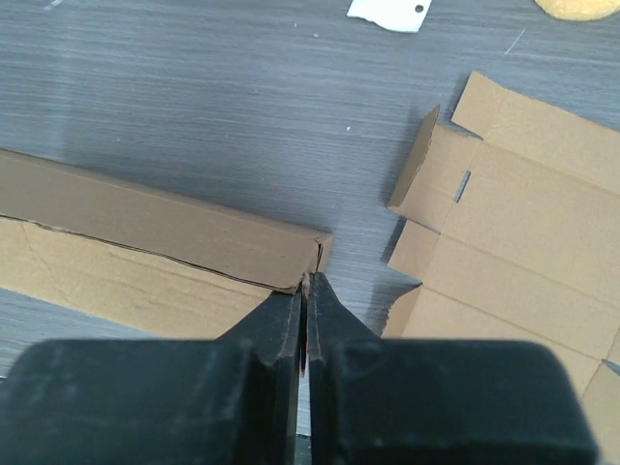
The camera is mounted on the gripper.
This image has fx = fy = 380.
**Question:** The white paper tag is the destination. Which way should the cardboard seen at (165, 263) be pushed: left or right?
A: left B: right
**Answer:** B

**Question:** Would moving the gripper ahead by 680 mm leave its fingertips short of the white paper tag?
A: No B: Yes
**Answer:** A

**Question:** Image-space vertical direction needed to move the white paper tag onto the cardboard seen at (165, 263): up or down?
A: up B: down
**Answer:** B

